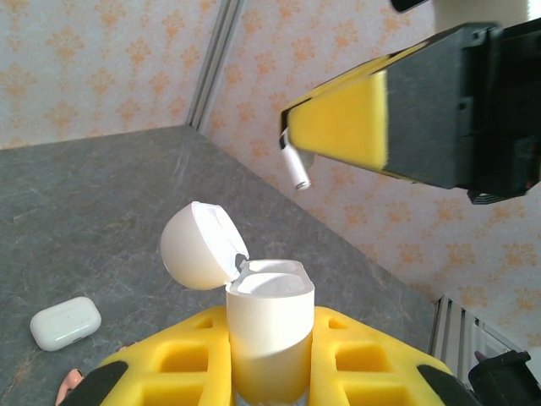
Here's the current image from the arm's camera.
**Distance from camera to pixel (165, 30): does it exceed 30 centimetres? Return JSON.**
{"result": true}

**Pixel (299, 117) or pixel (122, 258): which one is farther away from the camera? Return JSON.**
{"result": "pixel (122, 258)"}

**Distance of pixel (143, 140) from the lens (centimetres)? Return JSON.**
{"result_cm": 70.2}

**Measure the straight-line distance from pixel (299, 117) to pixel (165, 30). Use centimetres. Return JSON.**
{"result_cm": 65.3}

